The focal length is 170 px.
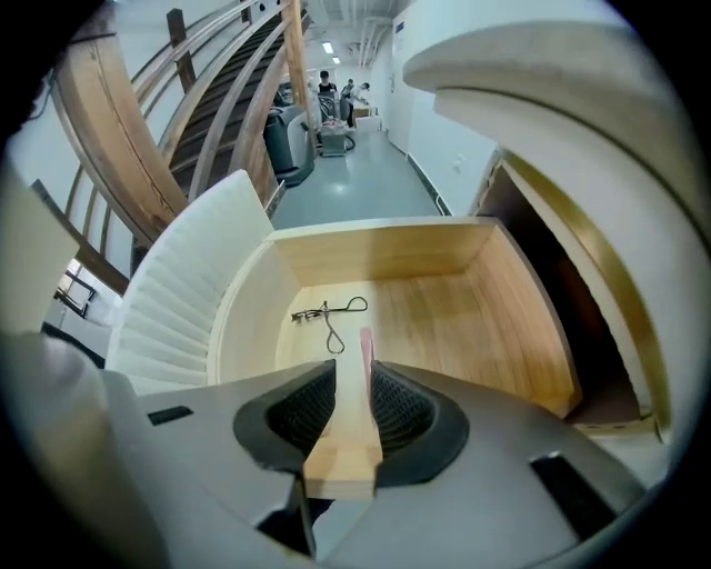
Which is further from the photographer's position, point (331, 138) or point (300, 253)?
point (331, 138)

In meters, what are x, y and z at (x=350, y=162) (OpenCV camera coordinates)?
(-0.063, -1.511, 1.840)

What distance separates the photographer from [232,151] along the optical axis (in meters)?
0.715

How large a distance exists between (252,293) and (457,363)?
0.828ft

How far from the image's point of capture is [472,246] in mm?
197

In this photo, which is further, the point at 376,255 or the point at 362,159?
the point at 362,159

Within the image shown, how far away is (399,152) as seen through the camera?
207.1cm

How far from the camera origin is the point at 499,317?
0.559 ft

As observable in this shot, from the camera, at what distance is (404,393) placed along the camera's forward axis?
7.8 cm

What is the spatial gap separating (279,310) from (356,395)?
143 millimetres

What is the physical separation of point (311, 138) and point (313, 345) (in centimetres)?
226.0

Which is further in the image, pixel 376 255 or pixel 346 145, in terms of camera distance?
pixel 346 145

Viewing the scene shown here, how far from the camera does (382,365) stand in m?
0.104

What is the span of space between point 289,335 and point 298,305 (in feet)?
0.146

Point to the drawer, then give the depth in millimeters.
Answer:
[383, 250], 200 millimeters

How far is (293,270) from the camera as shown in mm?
215

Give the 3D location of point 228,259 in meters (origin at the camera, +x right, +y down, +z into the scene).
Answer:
(-0.120, -0.022, 0.134)

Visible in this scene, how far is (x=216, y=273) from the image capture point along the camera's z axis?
0.124 m
